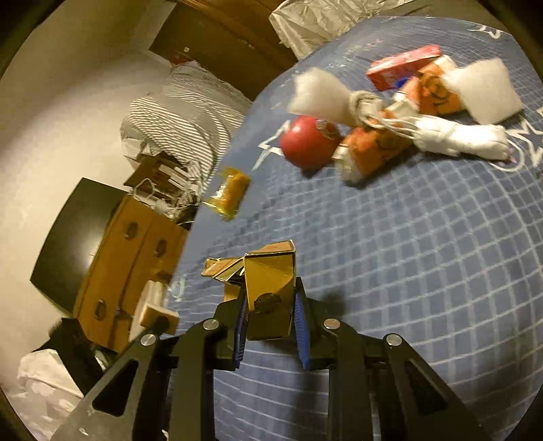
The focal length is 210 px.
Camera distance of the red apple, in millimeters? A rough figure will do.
220

